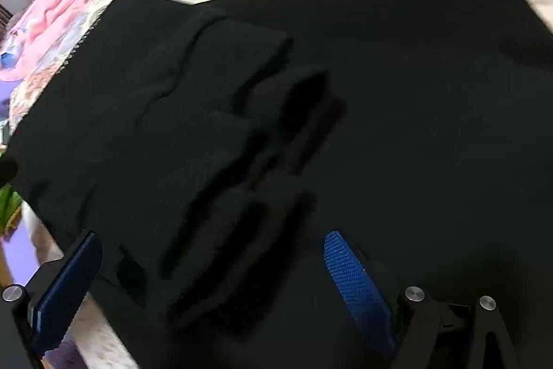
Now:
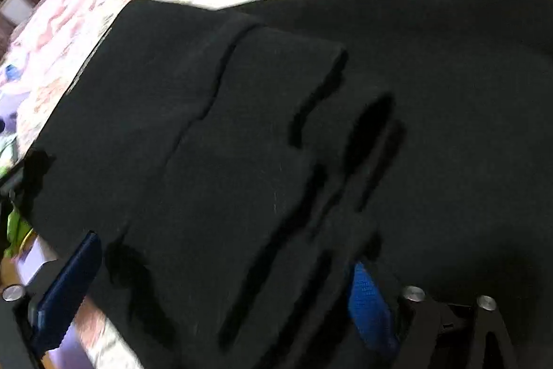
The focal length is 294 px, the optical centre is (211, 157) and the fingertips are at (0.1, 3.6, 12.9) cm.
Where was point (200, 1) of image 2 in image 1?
out of view
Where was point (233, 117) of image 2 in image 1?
[190, 94]
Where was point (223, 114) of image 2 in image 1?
[182, 91]
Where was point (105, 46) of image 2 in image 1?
[92, 35]
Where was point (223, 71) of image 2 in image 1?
[187, 56]
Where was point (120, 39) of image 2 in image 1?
[106, 30]
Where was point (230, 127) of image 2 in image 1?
[186, 102]
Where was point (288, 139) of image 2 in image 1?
[231, 109]
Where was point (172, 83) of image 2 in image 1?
[144, 67]
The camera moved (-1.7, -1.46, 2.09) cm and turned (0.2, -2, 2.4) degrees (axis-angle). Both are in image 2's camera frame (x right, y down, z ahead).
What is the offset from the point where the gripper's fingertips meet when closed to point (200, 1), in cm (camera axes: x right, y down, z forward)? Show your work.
In image 1: out of view, so can't triangulate
Depth ~ 27.6 cm
Right of the camera ~ -1.2 cm
Down from the camera ~ -16.3 cm
Offset = (right, down, depth) - fingertips = (-1.2, -16.3, 27.6) - (0.1, 3.6, 12.9) = (-1.3, -19.9, 14.7) cm
Would the fingertips close on that exact spot? no
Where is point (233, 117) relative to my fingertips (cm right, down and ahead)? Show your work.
In image 1: (190, 94)
Lens distortion: small
With the camera's turn undone = (190, 94) rotated by (-0.2, 2, -2.4) degrees = (198, 96)
Parallax in x = 198 - 233 = -35 px
Pixels from centre = 198 - 211 = -13 px
Depth = (focal length * move right - pixels from centre * move ahead) / parallax = (294 * (-1.7) - (-13) * 2.09) / (-35) = (-499.8 - (-27.17)) / (-35) = -472.63 / (-35) = 13.5 cm
Right of the camera = (x - centre x) * depth / focal length = (233 - 211) * 13.5 / 294 = 1.0 cm
Down from the camera = (y - centre y) * depth / focal length = (117 - 157) * 13.5 / 294 = -1.8 cm
Offset = (right, down, depth) - fingertips = (1.0, -1.8, 13.5) - (0.1, 3.6, 12.9) = (0.9, -5.4, 0.6) cm
Would the fingertips close on that exact spot? no
